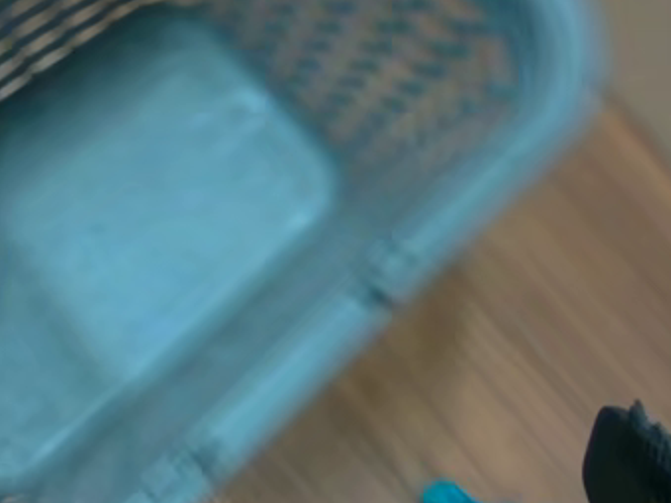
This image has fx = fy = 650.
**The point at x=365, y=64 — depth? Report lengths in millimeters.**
417 millimeters

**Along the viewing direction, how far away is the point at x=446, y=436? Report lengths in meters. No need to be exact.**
0.54 meters

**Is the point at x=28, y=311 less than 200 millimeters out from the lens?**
nope

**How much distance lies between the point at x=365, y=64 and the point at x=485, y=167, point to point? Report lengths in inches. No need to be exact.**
7 inches

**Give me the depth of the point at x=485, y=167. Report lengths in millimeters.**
268 millimeters

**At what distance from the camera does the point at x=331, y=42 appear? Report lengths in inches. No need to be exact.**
17 inches

